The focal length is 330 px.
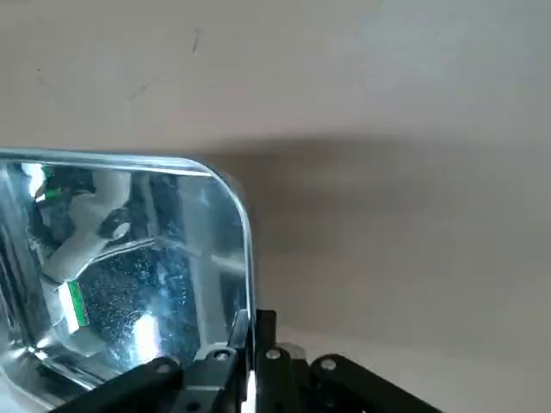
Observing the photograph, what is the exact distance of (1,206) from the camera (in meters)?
0.257

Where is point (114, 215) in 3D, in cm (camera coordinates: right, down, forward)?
(-10.5, 0.5, 21.6)

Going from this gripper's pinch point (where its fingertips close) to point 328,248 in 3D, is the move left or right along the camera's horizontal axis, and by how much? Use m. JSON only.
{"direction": "right", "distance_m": 0.061}

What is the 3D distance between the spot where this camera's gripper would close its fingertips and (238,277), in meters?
0.032

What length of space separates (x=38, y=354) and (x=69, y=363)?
0.116 ft

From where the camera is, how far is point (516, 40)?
9.71 inches

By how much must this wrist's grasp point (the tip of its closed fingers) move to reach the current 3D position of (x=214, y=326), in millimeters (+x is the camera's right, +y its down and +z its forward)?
(-29, 17, 44)

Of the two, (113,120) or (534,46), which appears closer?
(534,46)

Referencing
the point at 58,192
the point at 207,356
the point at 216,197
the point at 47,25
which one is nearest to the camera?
the point at 207,356

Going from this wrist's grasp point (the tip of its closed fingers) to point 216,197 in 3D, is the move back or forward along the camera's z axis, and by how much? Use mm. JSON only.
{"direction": "forward", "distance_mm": 19}

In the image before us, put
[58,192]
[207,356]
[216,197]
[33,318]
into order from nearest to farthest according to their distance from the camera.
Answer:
[207,356] < [216,197] < [58,192] < [33,318]

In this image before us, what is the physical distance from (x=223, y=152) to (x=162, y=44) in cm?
11.8

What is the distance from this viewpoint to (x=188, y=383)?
0.307 ft

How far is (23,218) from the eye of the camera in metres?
0.259

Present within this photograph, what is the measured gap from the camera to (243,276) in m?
0.177

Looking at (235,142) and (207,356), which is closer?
(207,356)

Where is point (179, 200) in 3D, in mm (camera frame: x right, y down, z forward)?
(-55, -4, 190)

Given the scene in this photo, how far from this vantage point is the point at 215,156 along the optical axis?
0.340 m

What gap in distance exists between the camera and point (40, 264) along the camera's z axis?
0.256 m

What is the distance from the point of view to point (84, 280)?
0.240 metres

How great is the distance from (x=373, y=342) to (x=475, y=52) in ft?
0.949

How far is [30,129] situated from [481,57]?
1.549 ft

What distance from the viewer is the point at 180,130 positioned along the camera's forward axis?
34.1 centimetres

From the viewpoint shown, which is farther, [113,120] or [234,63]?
[113,120]

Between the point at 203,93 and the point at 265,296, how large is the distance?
22.6cm

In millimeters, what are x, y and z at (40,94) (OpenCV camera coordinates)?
(-267, -129, 374)

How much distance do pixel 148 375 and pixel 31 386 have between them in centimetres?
25.4
